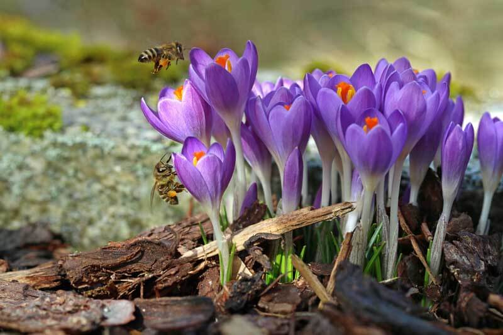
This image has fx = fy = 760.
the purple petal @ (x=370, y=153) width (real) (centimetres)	1.2
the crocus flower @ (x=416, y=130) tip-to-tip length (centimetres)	5.9
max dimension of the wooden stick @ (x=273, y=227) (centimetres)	5.7
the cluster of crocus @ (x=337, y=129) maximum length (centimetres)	11.1
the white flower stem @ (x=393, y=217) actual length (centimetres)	3.7
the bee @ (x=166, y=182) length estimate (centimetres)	1.6
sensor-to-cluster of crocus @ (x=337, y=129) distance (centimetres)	22.2
